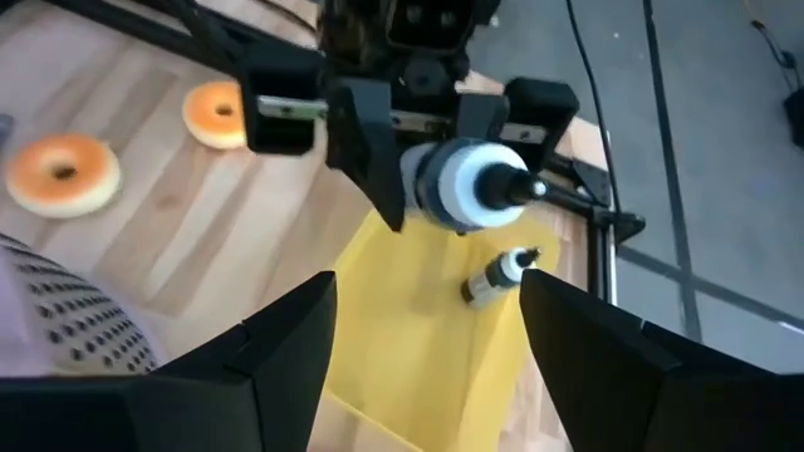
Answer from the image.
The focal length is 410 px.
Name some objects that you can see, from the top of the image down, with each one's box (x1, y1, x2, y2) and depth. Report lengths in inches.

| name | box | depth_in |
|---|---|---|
| bagel | [6, 133, 122, 218] | 14.5 |
| yellow plastic tray | [325, 212, 559, 452] | 15.6 |
| white perforated basket | [0, 234, 160, 375] | 7.3 |

